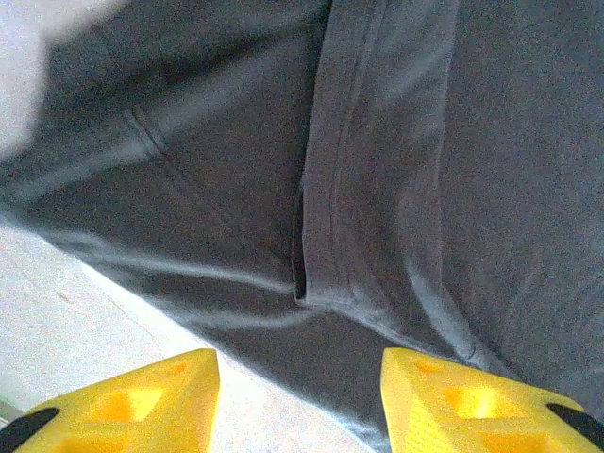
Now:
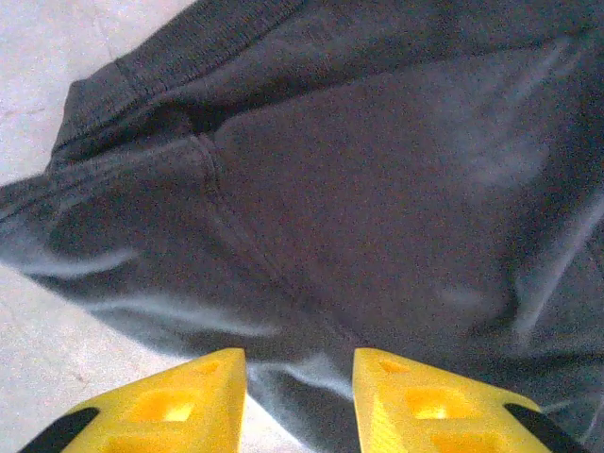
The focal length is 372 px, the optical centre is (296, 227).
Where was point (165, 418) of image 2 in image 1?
on the gripper
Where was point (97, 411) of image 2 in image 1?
on the gripper
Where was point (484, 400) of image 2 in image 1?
on the gripper
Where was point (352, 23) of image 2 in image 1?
out of view
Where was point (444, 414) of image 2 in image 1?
on the gripper
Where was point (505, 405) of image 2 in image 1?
on the gripper
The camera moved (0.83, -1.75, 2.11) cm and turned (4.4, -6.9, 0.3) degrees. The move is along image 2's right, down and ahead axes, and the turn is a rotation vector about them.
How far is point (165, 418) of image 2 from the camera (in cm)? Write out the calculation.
In image 1: it moves with the camera, so can't triangulate
Depth by eye ≈ 7.2 cm
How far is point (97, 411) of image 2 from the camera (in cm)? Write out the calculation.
In image 1: it moves with the camera, so can't triangulate
Depth by eye ≈ 6.2 cm
